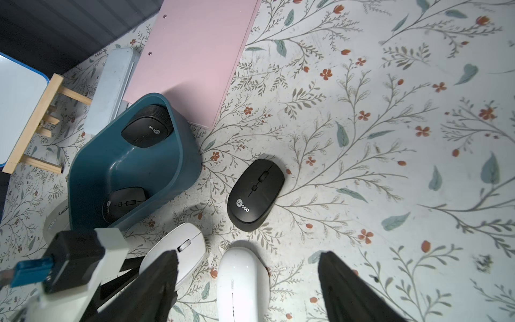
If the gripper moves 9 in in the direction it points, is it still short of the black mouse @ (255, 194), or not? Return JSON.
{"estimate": false}
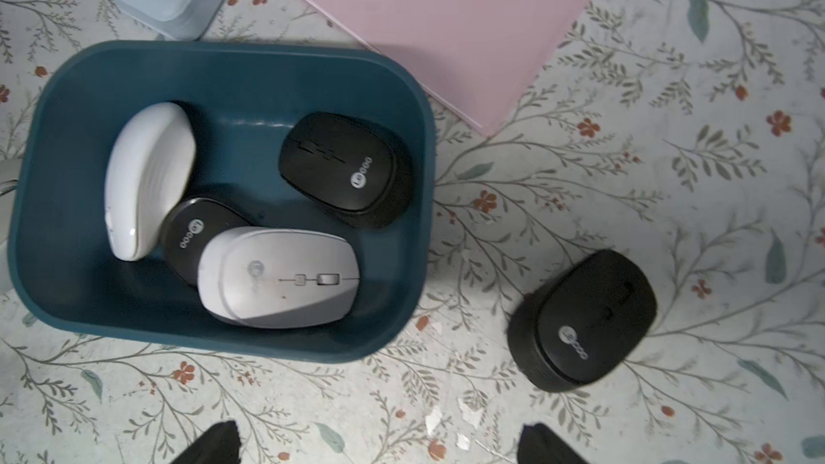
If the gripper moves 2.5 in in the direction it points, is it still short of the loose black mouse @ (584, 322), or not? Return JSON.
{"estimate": true}
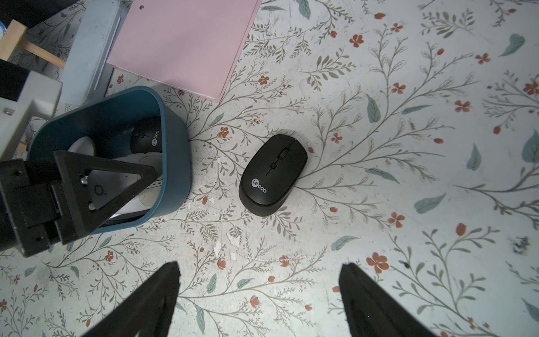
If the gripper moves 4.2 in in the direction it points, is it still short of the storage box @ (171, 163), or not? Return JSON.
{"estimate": true}
